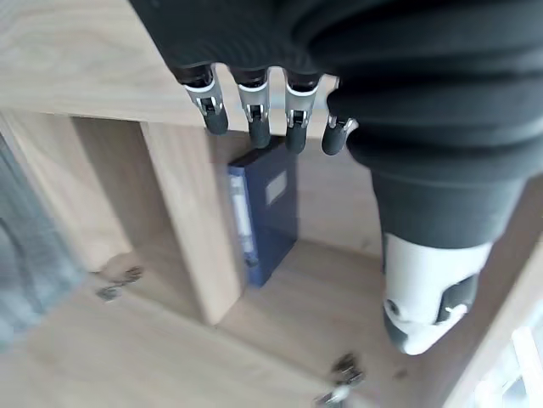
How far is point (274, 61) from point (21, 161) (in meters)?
0.73

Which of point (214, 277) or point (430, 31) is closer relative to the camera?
point (430, 31)

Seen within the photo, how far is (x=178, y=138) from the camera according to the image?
363 millimetres

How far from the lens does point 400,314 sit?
0.08 m

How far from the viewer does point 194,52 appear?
0.256ft

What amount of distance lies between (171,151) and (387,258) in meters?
0.35

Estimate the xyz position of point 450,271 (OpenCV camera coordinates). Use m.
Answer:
(0.043, 0.013, 0.064)

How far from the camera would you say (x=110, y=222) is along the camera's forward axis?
2.296 ft

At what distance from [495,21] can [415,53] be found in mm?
11

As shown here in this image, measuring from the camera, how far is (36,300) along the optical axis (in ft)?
2.12

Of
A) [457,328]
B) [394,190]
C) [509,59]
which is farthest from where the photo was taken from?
[457,328]

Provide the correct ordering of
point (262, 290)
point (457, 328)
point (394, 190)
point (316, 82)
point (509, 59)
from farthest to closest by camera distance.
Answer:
point (262, 290)
point (457, 328)
point (316, 82)
point (394, 190)
point (509, 59)

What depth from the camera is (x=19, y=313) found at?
624 millimetres

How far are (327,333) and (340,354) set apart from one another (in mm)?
40

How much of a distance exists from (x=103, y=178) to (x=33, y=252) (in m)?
0.24

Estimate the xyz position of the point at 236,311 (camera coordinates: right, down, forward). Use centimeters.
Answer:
(-8.2, 19.0, 54.4)

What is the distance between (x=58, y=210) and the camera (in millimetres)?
602

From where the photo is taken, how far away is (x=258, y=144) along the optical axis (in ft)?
0.62

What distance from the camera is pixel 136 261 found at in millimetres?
686

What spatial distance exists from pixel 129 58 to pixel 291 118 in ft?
0.71

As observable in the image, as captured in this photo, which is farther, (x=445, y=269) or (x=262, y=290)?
(x=262, y=290)

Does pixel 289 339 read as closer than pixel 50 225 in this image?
Yes

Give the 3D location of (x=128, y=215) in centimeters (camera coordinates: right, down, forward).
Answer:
(-40.8, -1.0, 73.3)
